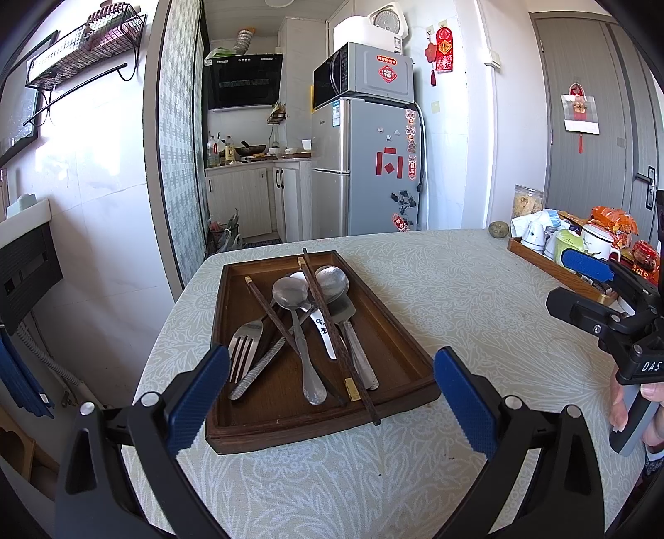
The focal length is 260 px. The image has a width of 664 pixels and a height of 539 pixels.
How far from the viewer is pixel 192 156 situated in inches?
54.27

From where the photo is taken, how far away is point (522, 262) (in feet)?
1.413

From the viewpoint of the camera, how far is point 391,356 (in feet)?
0.723

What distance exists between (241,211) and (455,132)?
70.41 inches

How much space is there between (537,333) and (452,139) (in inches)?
36.80

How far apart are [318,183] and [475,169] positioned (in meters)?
0.725

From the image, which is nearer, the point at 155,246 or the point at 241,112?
the point at 155,246

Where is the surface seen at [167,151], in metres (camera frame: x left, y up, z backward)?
(0.664, 0.503, -0.800)

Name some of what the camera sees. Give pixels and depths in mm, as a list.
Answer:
- fork (244, 344): 210 mm
- patterned cloth (477, 298): 316 mm
- knife (324, 332): 235 mm
- jar (526, 202): 512 mm
- lighter wooden tray (535, 258): 414 mm
- dark wooden tray (404, 353): 216 mm

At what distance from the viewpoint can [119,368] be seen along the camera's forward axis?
0.660 metres

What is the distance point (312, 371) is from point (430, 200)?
44.00 inches

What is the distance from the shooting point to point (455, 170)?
90.9 cm

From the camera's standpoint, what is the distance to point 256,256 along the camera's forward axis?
466 millimetres

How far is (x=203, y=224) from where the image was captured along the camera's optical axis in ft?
5.677

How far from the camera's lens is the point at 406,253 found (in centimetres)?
46.4

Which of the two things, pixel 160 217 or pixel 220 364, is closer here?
pixel 220 364

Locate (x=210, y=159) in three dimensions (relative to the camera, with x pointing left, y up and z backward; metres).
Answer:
(1.023, 0.995, -1.859)

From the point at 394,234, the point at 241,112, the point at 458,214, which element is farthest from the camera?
the point at 241,112
